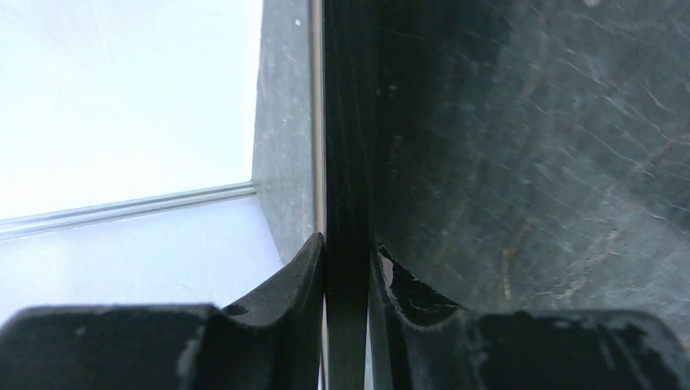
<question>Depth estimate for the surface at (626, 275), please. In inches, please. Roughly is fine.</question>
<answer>6 in</answer>
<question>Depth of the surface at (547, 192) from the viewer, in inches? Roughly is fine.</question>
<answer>8 in</answer>
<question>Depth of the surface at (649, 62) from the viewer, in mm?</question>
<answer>143 mm</answer>
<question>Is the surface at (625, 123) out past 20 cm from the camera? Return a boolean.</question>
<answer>false</answer>
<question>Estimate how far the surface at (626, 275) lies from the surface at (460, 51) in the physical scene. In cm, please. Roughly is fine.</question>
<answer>16 cm</answer>
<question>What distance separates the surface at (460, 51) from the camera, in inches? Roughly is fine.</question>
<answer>9 in</answer>
